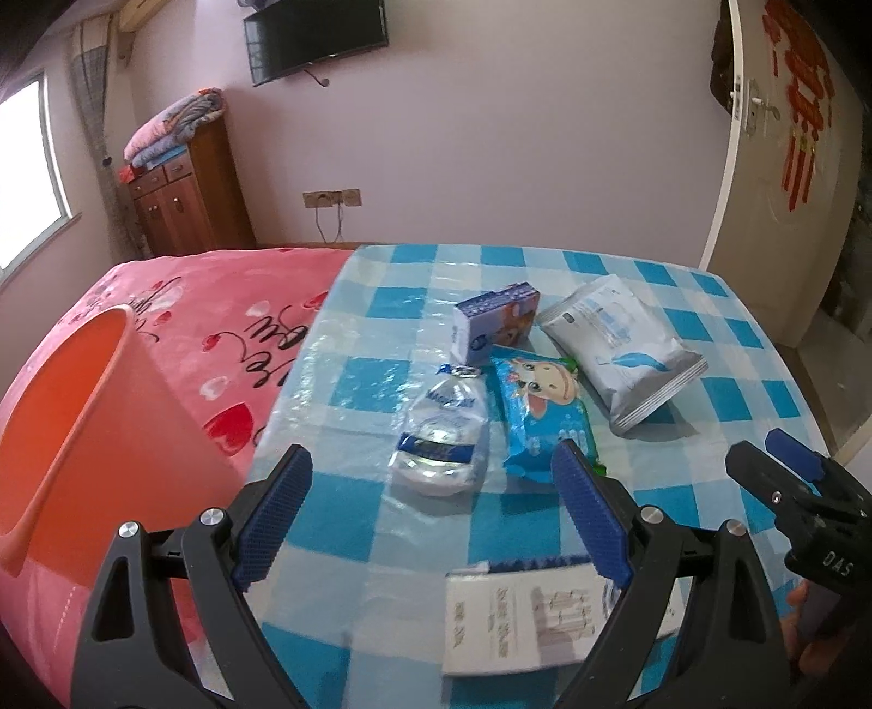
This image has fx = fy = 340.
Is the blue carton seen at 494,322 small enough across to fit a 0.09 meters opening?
yes
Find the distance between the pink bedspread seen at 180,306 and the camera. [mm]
approx. 588 millimeters
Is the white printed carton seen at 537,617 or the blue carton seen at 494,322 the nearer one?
the white printed carton
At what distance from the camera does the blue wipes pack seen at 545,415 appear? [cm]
approx. 20.3 centimeters
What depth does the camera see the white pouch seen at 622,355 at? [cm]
approx. 23.0 centimeters
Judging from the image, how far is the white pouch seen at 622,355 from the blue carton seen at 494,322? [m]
approx. 0.105 meters
